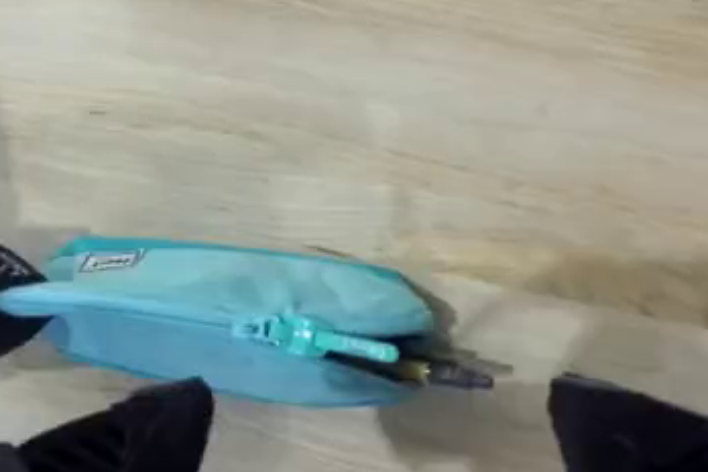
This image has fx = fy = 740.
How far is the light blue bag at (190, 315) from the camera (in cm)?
37.1
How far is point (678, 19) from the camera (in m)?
0.41
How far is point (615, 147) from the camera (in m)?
0.42
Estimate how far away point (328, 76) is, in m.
0.45
